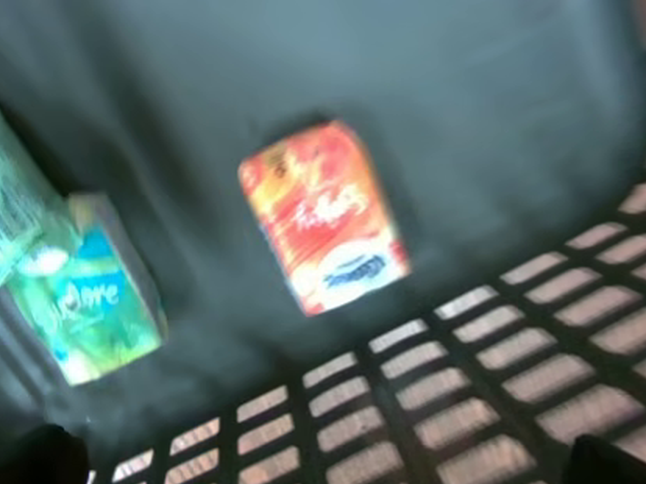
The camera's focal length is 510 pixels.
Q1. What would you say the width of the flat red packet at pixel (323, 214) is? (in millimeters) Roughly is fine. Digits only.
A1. 54

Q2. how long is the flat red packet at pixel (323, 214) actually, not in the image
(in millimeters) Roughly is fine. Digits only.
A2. 76

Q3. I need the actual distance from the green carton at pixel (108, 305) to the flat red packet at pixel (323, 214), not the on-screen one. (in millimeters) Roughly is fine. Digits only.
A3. 101

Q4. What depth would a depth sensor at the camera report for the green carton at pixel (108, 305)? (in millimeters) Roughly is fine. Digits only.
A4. 220

